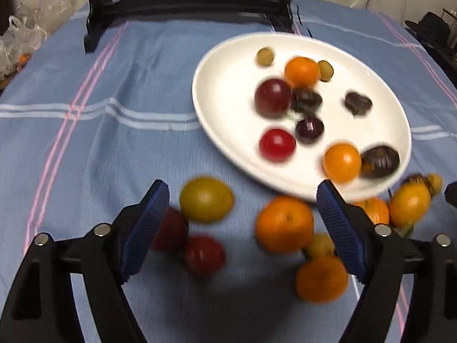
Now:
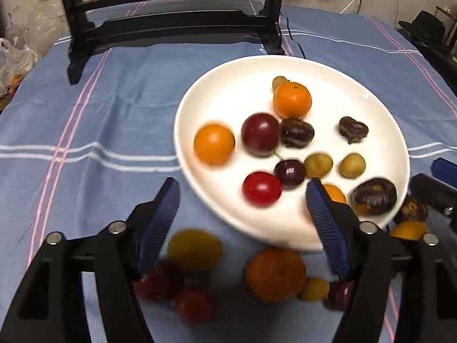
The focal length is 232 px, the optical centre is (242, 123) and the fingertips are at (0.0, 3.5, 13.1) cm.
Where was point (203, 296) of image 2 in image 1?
[213, 245]
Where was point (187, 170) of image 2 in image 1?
[204, 122]
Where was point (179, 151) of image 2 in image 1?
[197, 104]
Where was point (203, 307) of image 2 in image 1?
[213, 256]
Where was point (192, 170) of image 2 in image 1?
[208, 123]
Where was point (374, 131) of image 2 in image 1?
[378, 106]
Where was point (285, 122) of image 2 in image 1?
[296, 90]
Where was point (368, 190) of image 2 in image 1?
[373, 153]
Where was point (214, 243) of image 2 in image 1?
[228, 189]
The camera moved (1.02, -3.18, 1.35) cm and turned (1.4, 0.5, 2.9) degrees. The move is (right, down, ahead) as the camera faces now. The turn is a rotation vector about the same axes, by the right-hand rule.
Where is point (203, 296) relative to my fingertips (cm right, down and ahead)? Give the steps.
In image 1: (213, 245)
Lens distortion: too large to triangulate
Estimated depth ~ 12.3 cm
Right of the camera ~ -2.6 cm
Down from the camera ~ 11.7 cm
Offset = (right, down, depth) - fingertips = (-2.6, 11.7, 12.3) - (0.0, 3.5, 13.1) = (-2.6, 8.2, -0.8) cm
Would closing now pinch that exact spot? no
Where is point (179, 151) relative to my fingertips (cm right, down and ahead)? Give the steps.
In image 1: (197, 104)
Lens distortion: small
With the camera's turn undone = (197, 104) rotated by (-1.4, -0.5, -2.9) degrees = (194, 112)
Disparity in y = 112 - 151 = -39 px
Pixels from centre = 112 - 123 = -11 px
Depth = (focal length * move down - pixels from centre * move ahead) / disparity = (232 * (-3.18) - (-11) * 1.35) / (-39) = (-737.76 - (-14.85)) / (-39) = -722.91 / (-39) = 18.5 cm
Right of the camera ~ -5.2 cm
Down from the camera ~ 2.3 cm
Offset = (right, down, depth) - fingertips = (-5.2, 2.3, 18.5) - (0.0, 3.5, 13.1) = (-5.2, -1.2, 5.4) cm
Would closing now pinch that exact spot? no
